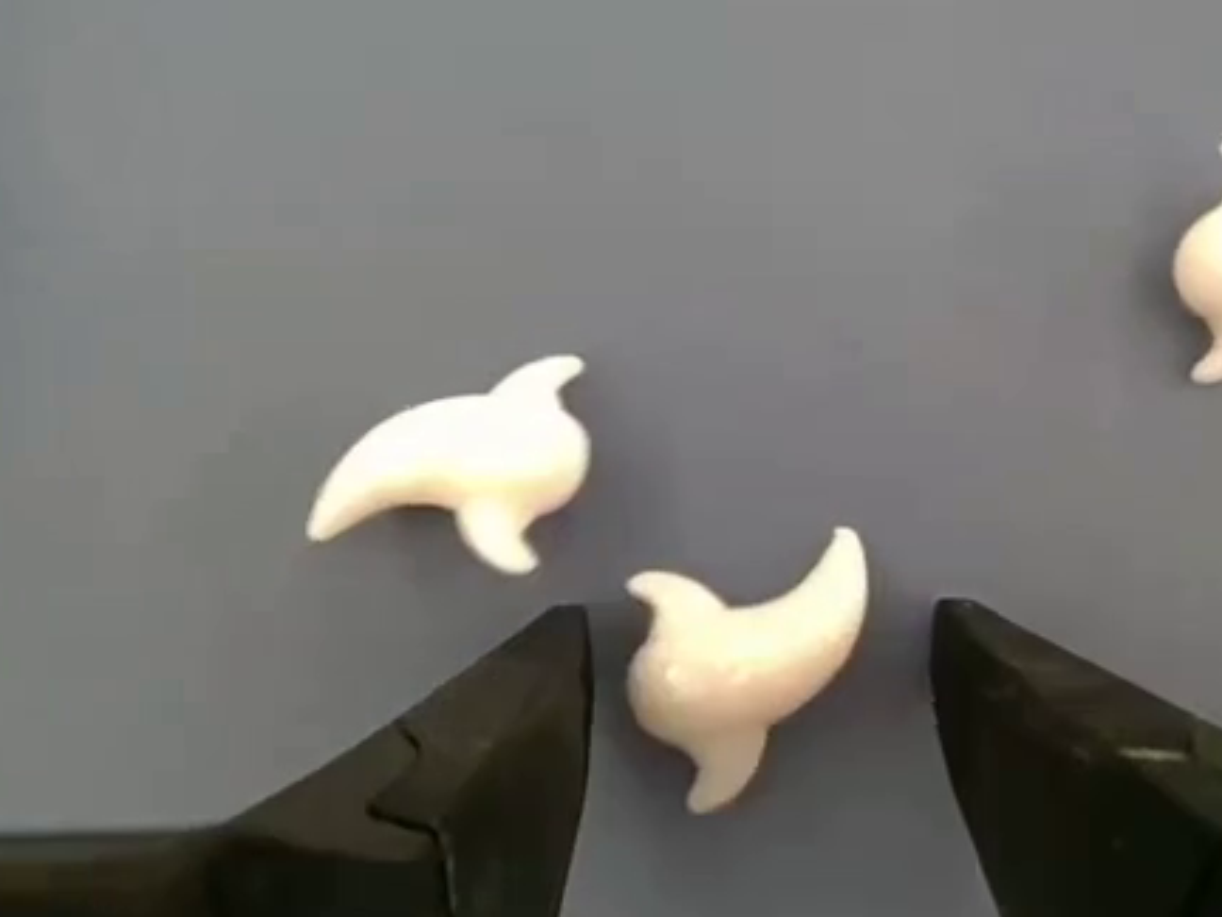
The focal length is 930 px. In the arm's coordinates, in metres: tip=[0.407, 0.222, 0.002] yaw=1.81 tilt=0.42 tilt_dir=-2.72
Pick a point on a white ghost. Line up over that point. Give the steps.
White ghost: at (739, 680)
Going straight down, the gripper lands at: (769, 666)
Offset right in the picture ≈ -0.003 m
Offset up in the picture ≈ 0.000 m
Picture right, in the arm's axes = (cos(yaw), sin(yaw)) = (cos(1.81), sin(1.81)) = (-0.237, 0.972)
Picture up, in the arm's axes = (-sin(yaw), cos(yaw)) = (-0.972, -0.237)
Move = offset right * picture right + offset up * picture up = -0.003 * (-0.237, 0.972) + 0.000 * (-0.972, -0.237) = (0.001, -0.003) m
Goal = tip + move = (0.407, 0.222) + (0.001, -0.003) = (0.408, 0.219) m
Distance to move = sqrt(0.001^2 + (-0.003)^2) = 0.003 m
Lined up to begin with (within 0.02 m)? 0.003 < 0.02, so yes
